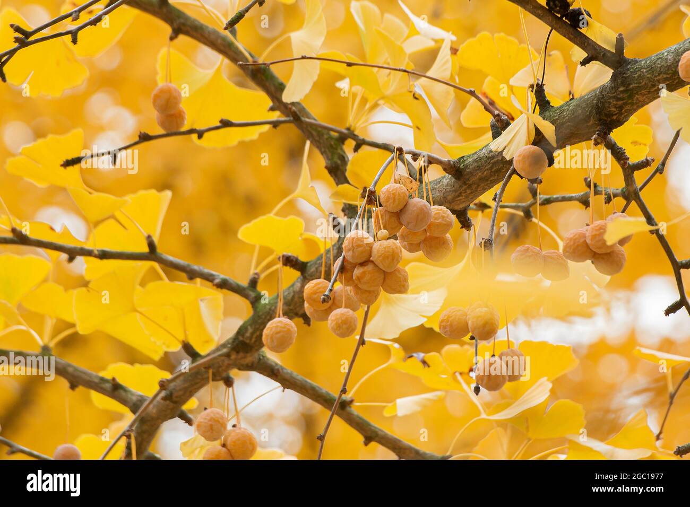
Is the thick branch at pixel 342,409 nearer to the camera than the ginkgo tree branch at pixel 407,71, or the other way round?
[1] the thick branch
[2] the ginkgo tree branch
2
